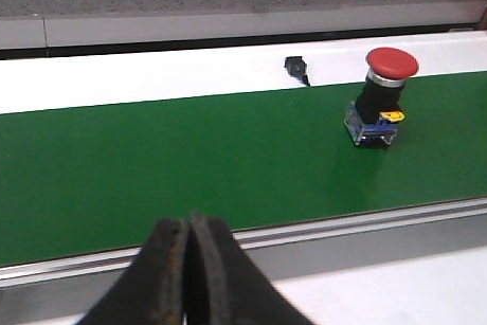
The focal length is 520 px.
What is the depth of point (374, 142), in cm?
42.4
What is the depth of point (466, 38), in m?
0.713
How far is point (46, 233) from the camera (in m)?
0.345
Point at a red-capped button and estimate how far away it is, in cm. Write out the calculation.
Location: (393, 64)
Edges: (368, 64), (417, 64)
Size in the image = 417 - 368 = 49 px
Real size: about 3.6 cm
Distance = focal length * real size / size in the image = 520 * 3.6 / 49 = 38.2 cm
